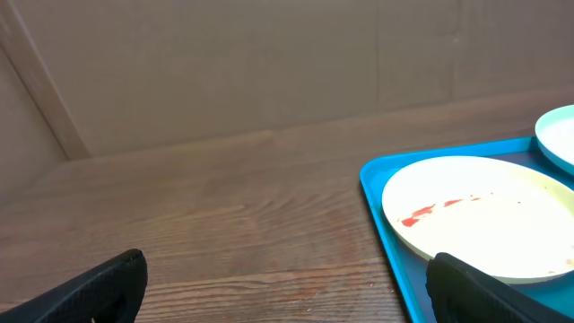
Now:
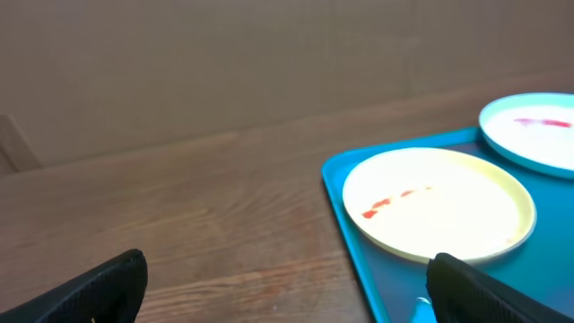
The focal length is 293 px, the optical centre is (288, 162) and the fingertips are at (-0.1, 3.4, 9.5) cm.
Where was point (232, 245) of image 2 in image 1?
[267, 243]
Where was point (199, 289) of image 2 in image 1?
[234, 284]
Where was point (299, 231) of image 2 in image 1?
[335, 234]
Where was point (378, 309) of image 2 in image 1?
[418, 320]
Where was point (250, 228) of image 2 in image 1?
[285, 227]
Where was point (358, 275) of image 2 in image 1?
[397, 284]
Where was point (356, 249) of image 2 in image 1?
[395, 257]
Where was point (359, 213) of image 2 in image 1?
[398, 220]
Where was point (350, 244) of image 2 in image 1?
[388, 251]
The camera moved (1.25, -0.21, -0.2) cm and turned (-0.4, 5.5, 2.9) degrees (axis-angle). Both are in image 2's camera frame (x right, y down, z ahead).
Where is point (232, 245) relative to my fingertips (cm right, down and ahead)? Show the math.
In image 1: (267, 243)
Lens distortion: small
With the camera's turn undone = (267, 243) rotated by (0.4, -5.5, -2.9) degrees = (243, 243)
Disparity in x = 243 - 232 = 11 px
Pixels from centre = 243 - 288 = -45 px
Depth = (focal length * move right - pixels from centre * move ahead) / disparity = (293 * 1.25 - (-45) * (-0.2)) / 11 = (366.25 - 9) / 11 = 357.25 / 11 = 32.5 cm
Right of the camera = (x - centre x) * depth / focal length = (232 - 288) * 32.5 / 293 = -6.2 cm
Down from the camera = (y - centre y) * depth / focal length = (245 - 162) * 32.5 / 293 = 9.2 cm
From the fingertips = (right, down, depth) - fingertips = (-6.2, 9.2, 32.5) - (-0.1, 3.4, 9.5) = (-6.1, 5.8, 23.0) cm
Between the fingers? no
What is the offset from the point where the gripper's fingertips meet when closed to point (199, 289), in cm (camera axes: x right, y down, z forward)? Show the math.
In image 1: (234, 284)
Lens distortion: small
With the camera's turn undone = (234, 284) rotated by (0.4, -5.5, -2.9) degrees = (211, 288)
Disparity in x = 211 - 199 = 12 px
Pixels from centre = 211 - 288 = -77 px
Depth = (focal length * move right - pixels from centre * move ahead) / disparity = (293 * 1.25 - (-77) * (-0.2)) / 12 = (366.25 - 15.4) / 12 = 350.85 / 12 = 29.2 cm
Right of the camera ≈ -9.0 cm
Down from the camera ≈ 12.8 cm
From the fingertips = (right, down, depth) - fingertips = (-9.0, 12.8, 29.2) - (-0.1, 3.4, 9.5) = (-8.9, 9.4, 19.7) cm
Between the fingers? no
